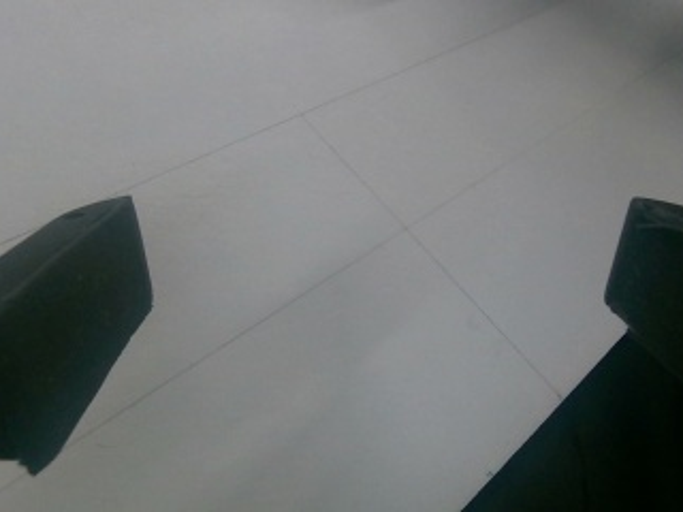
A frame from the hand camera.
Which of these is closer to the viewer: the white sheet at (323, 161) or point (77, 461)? point (77, 461)
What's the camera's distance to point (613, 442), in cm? 20.0 centimetres
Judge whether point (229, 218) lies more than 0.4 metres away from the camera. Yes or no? no
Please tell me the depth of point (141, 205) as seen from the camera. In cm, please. 22.2 centimetres
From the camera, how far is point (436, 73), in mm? 306 millimetres
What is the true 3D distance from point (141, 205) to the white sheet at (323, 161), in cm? 9.5 centimetres
